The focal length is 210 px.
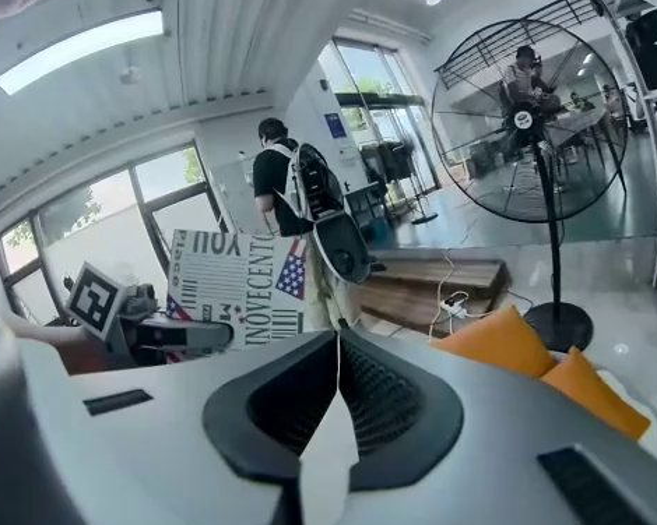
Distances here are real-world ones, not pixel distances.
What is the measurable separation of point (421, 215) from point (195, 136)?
355.7cm

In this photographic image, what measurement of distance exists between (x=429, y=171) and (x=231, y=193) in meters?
4.966

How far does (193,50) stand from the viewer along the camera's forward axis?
1.235 metres

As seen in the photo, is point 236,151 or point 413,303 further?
point 236,151

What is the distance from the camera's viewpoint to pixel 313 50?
1.631m

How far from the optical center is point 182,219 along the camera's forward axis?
8.443ft

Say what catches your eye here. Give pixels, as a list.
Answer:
- book (228, 284)

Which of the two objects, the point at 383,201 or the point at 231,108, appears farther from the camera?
the point at 383,201

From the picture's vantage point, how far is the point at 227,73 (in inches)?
70.06

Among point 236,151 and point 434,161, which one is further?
point 434,161

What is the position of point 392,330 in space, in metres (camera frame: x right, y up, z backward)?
(0.472, -0.520, -1.556)

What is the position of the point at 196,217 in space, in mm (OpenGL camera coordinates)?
(-1858, 584, -2665)

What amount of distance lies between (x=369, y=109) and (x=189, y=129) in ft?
12.085

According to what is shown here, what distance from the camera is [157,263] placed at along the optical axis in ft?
7.908

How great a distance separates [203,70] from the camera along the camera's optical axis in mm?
1567

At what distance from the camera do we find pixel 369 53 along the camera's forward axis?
12.718ft

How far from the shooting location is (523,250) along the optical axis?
115.8cm

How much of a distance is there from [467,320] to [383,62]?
21.349ft
